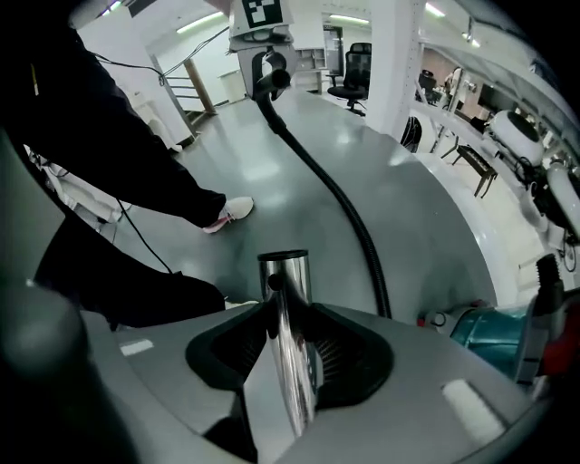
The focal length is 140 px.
Camera distance of the chrome wand seen at (289,308) (centimeters)? Roughly is fine.
Answer: About 9 cm.
Is the spot at (225,164) or is the spot at (174,236) the farther one from the camera?
Answer: The spot at (225,164).
What depth would a depth sensor at the camera report for the spot at (310,133) (centimeters)? Roughly is fine.
Answer: About 86 cm.
What depth does the camera see the spot at (257,180) at (centimeters)? Roughly is fine.
Answer: About 68 cm.
Let me check the distance from the chrome wand seen at (289,308) to the spot at (225,164). Measure in centimeters. Roughly is fine.
Answer: About 102 cm.
